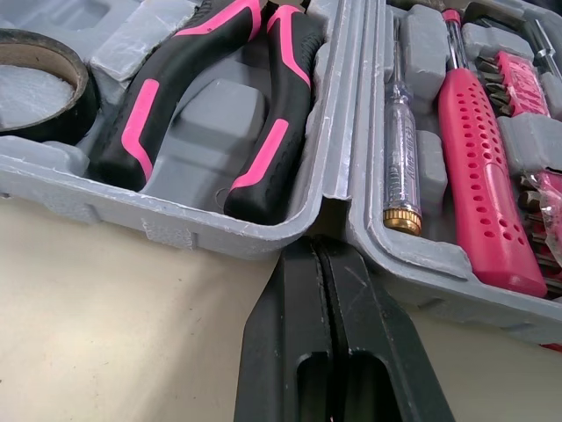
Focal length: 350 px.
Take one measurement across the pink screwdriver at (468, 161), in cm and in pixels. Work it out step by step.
Real size ~ 2.1 cm
Endpoints: (446, 168), (504, 151)
Size in pixels = sqrt((504 - 446)**2 + (168 - 151)**2) = 60 px
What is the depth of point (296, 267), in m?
0.077
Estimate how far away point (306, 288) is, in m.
0.070
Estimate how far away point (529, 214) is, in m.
0.112
